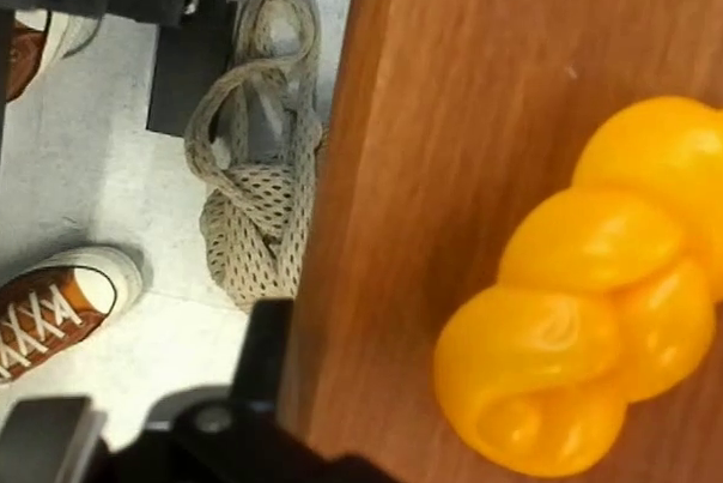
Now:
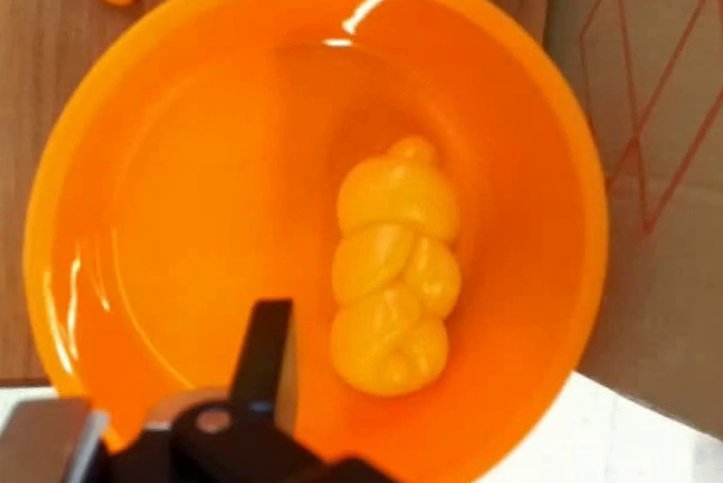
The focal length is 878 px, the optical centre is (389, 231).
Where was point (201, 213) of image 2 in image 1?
out of view
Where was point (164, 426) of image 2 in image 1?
on the gripper
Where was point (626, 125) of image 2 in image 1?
out of view
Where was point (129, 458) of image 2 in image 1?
on the gripper
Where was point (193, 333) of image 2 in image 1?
out of view
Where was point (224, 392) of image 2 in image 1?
on the gripper
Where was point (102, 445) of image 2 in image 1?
on the gripper
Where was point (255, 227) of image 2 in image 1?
out of view
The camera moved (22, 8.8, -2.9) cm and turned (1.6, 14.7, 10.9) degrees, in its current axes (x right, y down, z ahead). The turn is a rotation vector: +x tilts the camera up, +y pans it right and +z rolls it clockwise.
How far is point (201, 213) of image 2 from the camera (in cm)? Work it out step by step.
Same point in image 1: out of view, so can't triangulate
Estimated depth ~ 27.1 cm
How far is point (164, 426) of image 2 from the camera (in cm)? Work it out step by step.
Same point in image 1: it moves with the camera, so can't triangulate
Estimated depth ~ 11.4 cm
